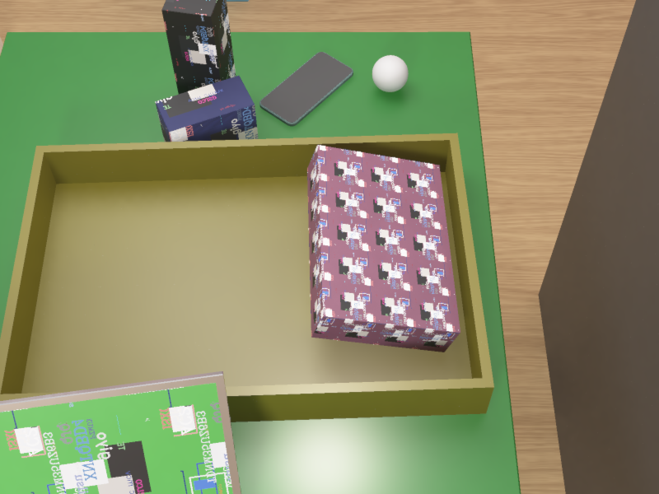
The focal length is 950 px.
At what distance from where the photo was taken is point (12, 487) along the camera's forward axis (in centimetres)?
103.2

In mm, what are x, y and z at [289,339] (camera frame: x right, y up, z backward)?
(-53, -122, -1246)

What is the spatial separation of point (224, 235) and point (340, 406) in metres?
0.325

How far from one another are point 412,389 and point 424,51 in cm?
65.3

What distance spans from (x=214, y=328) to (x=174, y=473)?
25.3cm

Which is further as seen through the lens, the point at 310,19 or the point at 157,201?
the point at 310,19

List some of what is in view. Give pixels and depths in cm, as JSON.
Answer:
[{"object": "ball", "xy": [390, 73], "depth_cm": 145.5}]

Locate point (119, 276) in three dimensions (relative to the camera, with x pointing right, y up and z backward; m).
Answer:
(-0.290, -0.040, -1.304)

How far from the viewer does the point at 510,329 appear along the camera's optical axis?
2231 mm

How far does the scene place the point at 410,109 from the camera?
58.19 inches

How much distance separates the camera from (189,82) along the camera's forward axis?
4.640 feet

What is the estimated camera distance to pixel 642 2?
150.2 centimetres

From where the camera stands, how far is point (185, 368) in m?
1.223

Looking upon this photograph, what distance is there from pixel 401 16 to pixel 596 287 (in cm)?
135.5

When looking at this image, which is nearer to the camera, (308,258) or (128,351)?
(128,351)

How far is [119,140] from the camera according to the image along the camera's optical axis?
144.8 cm

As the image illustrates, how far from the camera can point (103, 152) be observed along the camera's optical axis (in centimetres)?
134.2

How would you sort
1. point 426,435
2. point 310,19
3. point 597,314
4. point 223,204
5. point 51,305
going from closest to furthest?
1. point 426,435
2. point 51,305
3. point 223,204
4. point 597,314
5. point 310,19
